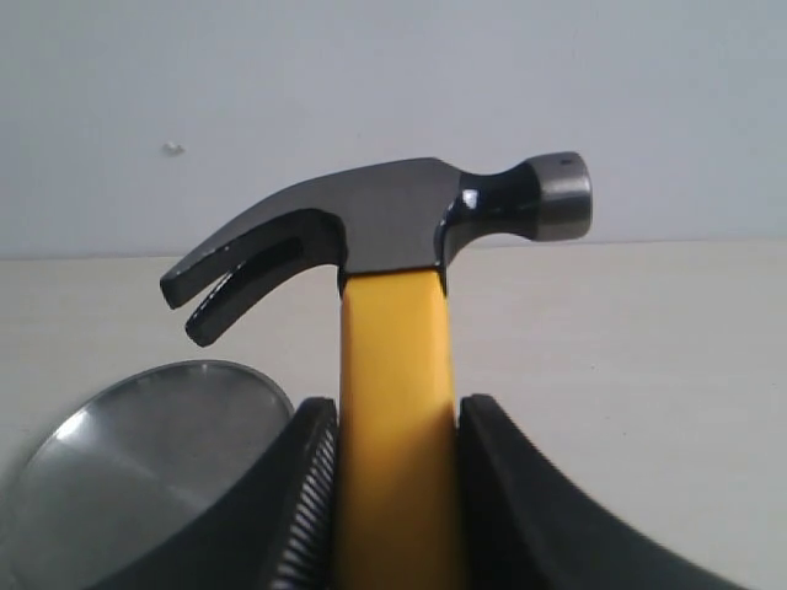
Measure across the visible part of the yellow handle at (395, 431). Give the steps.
Real size ≈ 1.9 cm
Endpoints: (340, 433), (453, 429)
Size in the image = sqrt((453 - 340)^2 + (433 - 429)^2) = 113 px
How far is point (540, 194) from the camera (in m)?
0.126
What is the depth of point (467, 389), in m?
0.464
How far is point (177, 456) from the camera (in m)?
0.456
